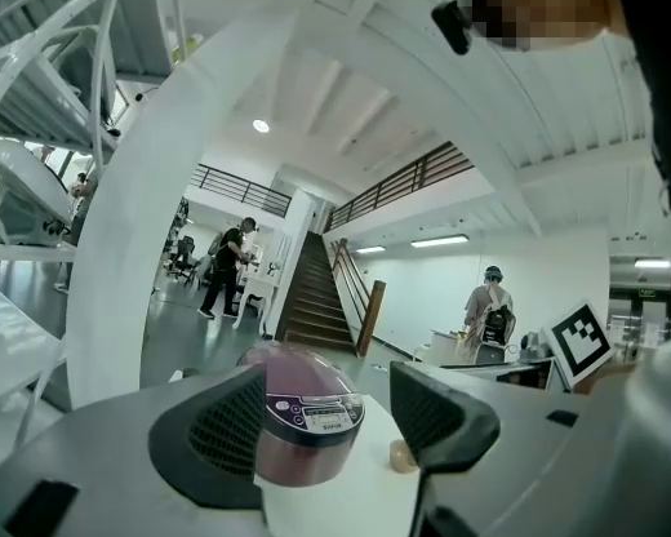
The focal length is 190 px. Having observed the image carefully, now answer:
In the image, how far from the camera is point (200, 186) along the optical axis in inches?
213.23

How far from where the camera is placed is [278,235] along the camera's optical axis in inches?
168.37

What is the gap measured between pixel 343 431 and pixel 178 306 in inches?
130.36

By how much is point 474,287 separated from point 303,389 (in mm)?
3469

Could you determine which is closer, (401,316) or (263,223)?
(401,316)

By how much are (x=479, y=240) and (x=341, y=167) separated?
19.989 ft

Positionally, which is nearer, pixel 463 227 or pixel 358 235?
pixel 463 227

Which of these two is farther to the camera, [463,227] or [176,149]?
[463,227]

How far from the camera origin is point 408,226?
11.511 feet

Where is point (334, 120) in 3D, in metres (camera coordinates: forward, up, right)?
(5.722, 5.056, 0.005)

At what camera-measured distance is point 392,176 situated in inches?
157.98

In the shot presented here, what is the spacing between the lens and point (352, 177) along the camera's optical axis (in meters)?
7.540

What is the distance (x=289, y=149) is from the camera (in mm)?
6612

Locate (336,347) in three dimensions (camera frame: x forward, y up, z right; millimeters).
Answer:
(2984, -1279, 15)

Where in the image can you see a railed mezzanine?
(395, 187)

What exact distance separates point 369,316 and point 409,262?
201.4 cm

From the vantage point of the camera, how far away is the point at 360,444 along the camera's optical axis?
0.456 m

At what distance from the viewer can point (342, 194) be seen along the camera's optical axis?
7.745 metres
